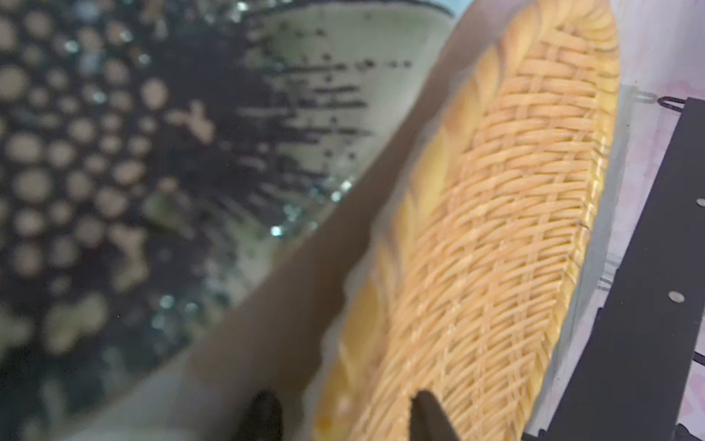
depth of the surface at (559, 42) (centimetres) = 11.4
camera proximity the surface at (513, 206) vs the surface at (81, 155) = surface at (81, 155)
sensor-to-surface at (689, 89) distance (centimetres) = 61.2
